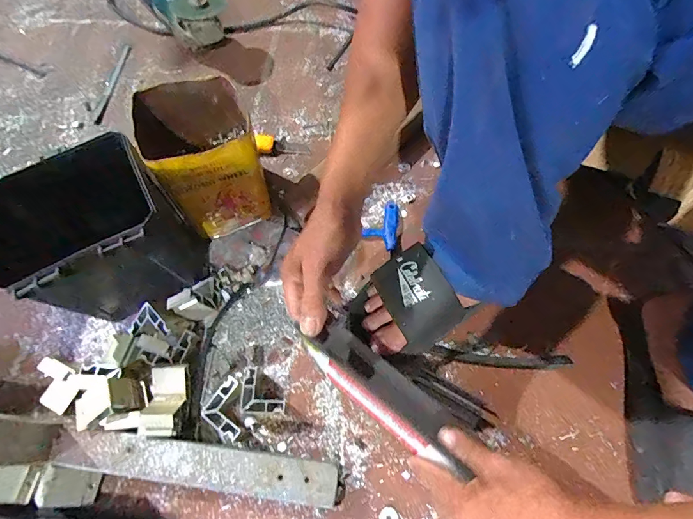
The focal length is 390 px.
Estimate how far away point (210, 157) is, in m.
0.450
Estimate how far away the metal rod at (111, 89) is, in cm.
69.4
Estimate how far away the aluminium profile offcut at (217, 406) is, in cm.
44.2
